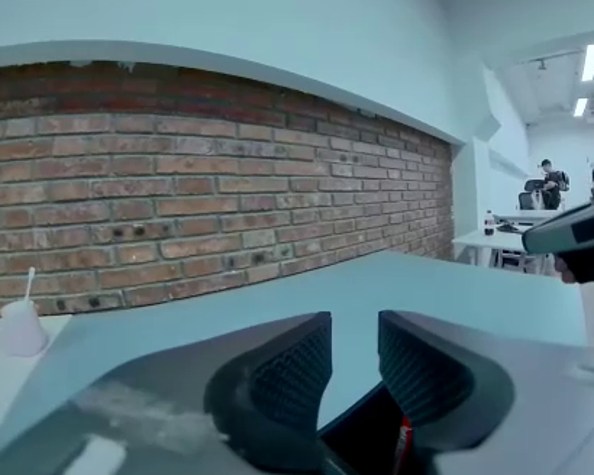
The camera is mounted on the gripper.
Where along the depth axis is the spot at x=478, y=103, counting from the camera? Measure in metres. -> 0.946 metres
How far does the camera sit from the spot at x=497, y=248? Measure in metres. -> 0.801 metres
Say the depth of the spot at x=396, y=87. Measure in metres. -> 0.740 metres
